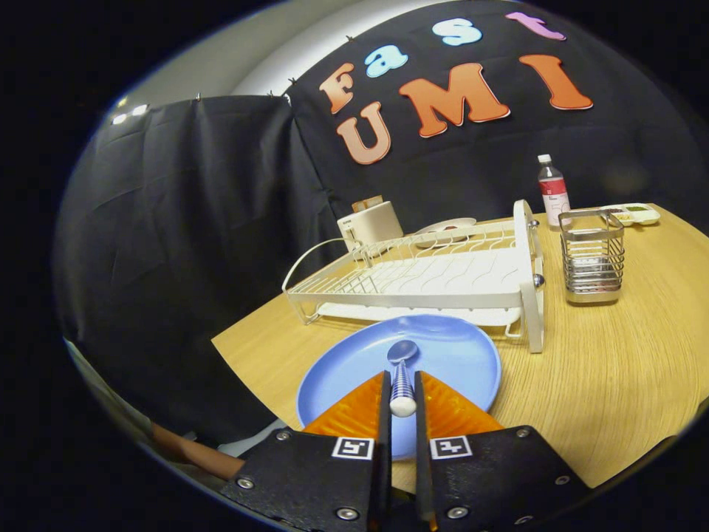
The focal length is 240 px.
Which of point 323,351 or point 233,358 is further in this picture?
point 233,358

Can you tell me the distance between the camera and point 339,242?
1.212 meters

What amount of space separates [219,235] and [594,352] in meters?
1.115

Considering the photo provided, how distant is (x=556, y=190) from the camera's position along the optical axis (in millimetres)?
334

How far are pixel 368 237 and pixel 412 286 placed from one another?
31.9 cm

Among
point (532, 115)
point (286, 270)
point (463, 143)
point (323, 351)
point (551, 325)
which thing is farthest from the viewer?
point (286, 270)

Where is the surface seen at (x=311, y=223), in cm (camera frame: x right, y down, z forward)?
(-21.6, -23.7, 116.0)

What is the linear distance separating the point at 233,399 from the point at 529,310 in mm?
1183

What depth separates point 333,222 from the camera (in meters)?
1.208

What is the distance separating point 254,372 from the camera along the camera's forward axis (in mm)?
341

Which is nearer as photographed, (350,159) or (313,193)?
(350,159)

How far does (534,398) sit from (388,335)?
186 mm

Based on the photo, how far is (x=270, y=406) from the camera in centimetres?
24.7

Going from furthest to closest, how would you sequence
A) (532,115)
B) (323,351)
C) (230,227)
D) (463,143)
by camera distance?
1. (230,227)
2. (463,143)
3. (532,115)
4. (323,351)

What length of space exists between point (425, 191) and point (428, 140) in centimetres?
23.4

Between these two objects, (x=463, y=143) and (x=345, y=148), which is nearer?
(x=463, y=143)

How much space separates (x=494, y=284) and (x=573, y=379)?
0.204m

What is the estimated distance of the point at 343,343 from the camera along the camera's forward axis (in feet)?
0.913

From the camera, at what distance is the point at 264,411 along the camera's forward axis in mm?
913

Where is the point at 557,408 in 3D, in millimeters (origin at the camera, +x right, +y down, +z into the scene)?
(145, 125, 99)

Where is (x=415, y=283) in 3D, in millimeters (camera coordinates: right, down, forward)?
(106, 35, 412)

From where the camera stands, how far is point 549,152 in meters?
0.472

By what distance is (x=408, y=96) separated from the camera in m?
0.685
